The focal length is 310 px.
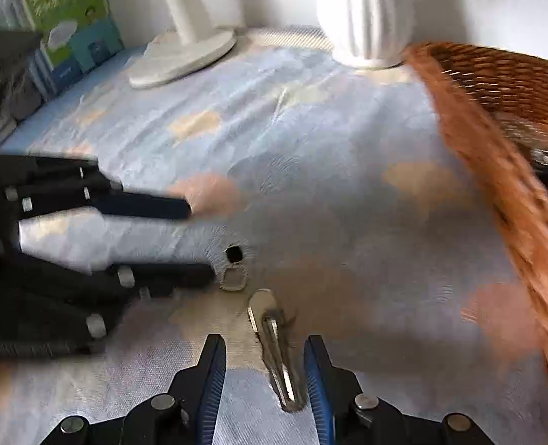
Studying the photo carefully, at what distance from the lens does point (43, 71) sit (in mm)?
453

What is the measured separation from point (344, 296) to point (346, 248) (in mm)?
27

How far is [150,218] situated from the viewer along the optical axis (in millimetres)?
173

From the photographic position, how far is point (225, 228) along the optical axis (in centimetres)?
17.4

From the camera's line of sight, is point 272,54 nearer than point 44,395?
No

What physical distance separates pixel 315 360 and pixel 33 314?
99mm

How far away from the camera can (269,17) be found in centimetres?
39.0

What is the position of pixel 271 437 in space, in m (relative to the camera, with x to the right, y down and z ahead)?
(-0.001, 0.085, 0.102)

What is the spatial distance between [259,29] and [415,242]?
0.39 m

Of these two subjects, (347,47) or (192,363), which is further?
(347,47)

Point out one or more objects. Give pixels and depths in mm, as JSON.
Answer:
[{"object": "small earring", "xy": [235, 267], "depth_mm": 156}, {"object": "silver hair clip", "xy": [276, 347], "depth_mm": 122}, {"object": "tablecloth", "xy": [318, 156], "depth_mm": 201}]

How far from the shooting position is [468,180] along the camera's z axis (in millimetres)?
172

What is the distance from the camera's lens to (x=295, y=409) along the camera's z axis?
108mm

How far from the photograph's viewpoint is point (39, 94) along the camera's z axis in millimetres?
486

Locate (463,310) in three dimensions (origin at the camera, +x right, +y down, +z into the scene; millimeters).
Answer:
(90, 39, 122)

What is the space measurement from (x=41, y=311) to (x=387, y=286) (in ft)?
0.48

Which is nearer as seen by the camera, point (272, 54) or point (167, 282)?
point (167, 282)

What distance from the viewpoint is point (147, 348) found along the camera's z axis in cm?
13.4
